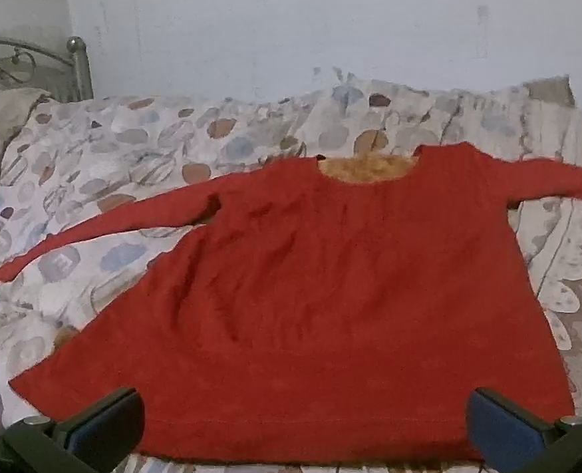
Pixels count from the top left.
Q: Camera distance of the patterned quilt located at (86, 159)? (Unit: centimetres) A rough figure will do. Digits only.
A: 91
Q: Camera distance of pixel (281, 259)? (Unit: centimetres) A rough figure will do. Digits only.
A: 50
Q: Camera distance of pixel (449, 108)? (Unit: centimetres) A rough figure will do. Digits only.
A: 89
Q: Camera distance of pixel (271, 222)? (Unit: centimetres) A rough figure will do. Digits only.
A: 59
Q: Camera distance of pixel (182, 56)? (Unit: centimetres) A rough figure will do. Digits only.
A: 192
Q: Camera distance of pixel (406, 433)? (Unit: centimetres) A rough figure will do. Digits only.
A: 24
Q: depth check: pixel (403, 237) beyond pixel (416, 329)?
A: yes
